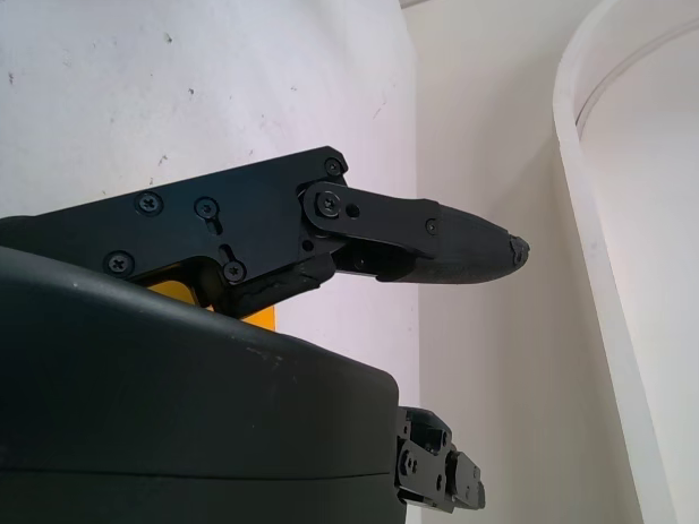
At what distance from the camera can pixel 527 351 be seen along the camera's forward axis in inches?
27.01

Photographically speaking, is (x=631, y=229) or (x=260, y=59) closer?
(x=260, y=59)

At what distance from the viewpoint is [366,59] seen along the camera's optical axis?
1.834 ft

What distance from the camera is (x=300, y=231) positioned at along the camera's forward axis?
91 mm

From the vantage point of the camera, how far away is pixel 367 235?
0.095 meters

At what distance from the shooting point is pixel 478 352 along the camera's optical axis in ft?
2.309

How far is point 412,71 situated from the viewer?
0.844 m

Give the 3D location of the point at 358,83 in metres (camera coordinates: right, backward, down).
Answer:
(0.011, -0.515, -0.206)

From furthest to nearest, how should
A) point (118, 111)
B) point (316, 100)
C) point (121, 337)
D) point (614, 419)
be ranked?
point (614, 419) > point (316, 100) > point (118, 111) > point (121, 337)

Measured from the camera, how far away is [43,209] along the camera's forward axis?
0.502 ft

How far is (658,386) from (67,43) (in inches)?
28.55

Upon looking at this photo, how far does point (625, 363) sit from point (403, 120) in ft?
1.541

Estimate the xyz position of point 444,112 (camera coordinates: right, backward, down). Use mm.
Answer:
(195, -907, -306)

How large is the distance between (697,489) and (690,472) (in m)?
0.019

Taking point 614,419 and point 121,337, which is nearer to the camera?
point 121,337

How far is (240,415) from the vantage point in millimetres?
64

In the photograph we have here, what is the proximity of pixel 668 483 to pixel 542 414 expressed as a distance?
0.542 feet

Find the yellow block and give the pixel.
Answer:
(177, 291)
